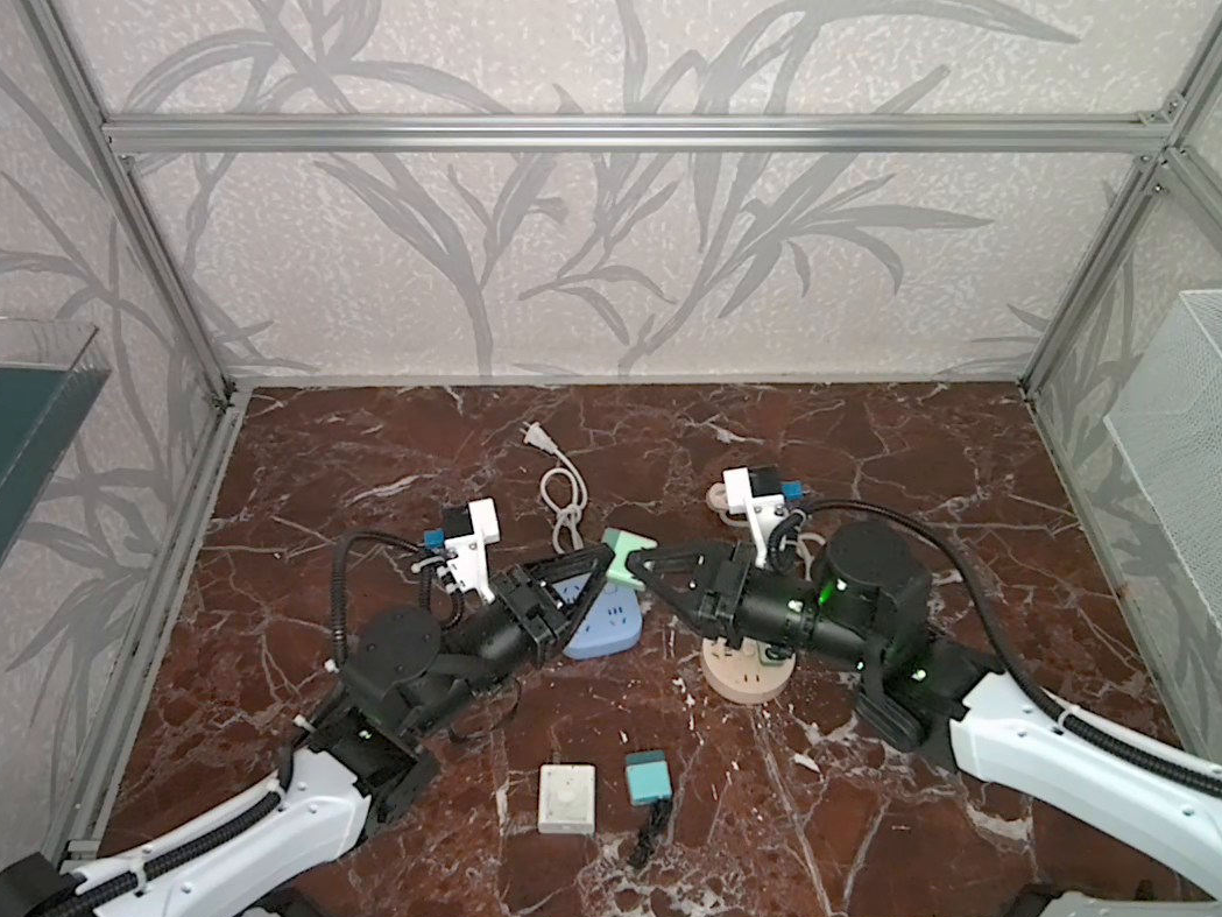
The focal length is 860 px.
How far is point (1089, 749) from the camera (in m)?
0.509
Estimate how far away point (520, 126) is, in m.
0.969
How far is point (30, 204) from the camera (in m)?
0.880
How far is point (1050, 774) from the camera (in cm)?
52.7
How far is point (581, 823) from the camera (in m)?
0.831
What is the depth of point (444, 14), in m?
0.889
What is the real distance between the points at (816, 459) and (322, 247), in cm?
70.8
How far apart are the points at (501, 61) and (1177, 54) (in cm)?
72.5
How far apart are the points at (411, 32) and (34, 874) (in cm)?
81.3
